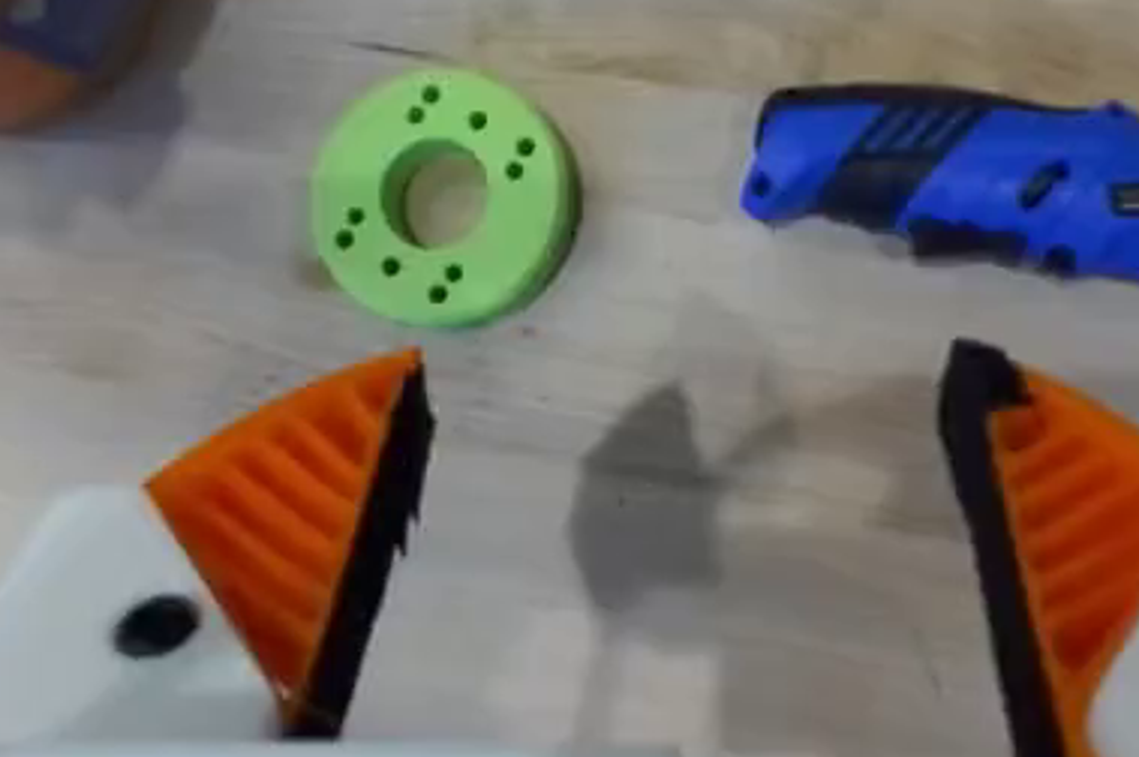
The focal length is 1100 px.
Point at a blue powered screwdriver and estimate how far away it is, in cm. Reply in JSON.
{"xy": [1095, 205], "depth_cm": 31.5}
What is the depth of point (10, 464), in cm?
39.7
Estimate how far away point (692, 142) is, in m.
0.378
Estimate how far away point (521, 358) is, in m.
0.378
